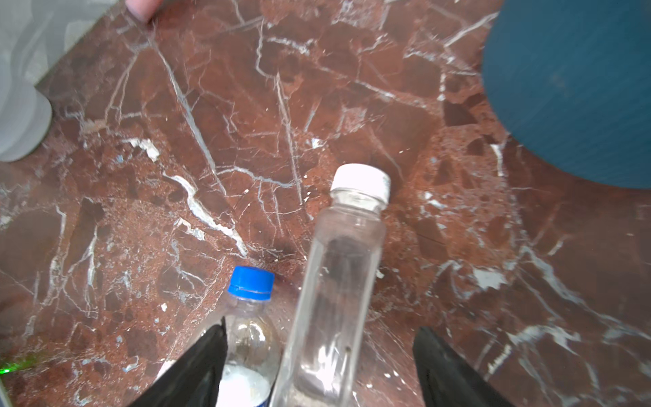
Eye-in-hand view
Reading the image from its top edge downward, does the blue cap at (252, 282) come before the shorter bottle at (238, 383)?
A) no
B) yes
B) yes
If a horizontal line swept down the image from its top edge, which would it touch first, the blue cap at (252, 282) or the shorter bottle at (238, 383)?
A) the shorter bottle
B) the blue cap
B) the blue cap
